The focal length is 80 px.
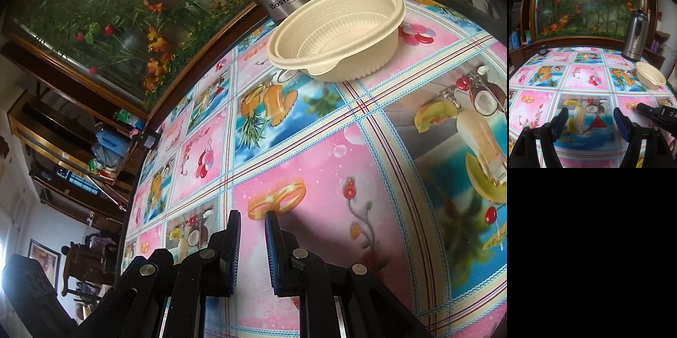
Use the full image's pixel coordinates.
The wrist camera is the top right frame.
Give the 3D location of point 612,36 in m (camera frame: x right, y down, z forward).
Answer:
(0.295, -0.713, 1.007)

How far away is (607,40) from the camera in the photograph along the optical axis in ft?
3.285

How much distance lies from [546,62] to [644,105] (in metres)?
0.385

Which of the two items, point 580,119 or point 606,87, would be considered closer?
point 580,119

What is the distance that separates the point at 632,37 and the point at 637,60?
0.424ft

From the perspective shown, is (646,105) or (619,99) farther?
(619,99)

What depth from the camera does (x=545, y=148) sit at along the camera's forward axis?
1.54 inches

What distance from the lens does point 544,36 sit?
0.908 metres

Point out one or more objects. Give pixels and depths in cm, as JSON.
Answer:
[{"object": "patterned tablecloth", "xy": [578, 77], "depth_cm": 24.0}, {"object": "steel flask", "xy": [635, 36], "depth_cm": 29.7}, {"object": "cream bowl", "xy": [651, 76], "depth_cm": 28.4}]

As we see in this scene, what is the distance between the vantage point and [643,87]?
0.231 metres

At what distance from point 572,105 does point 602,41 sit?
1082 millimetres

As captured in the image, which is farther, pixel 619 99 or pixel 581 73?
pixel 581 73

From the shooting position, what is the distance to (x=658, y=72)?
9.97 inches

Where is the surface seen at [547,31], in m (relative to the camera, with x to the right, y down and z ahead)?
(-0.685, -0.813, 0.873)

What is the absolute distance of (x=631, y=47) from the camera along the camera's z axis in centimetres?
34.5

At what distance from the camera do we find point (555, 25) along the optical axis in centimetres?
82.7

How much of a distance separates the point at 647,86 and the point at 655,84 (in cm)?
4.1

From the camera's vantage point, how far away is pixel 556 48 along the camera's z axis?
1.527 feet
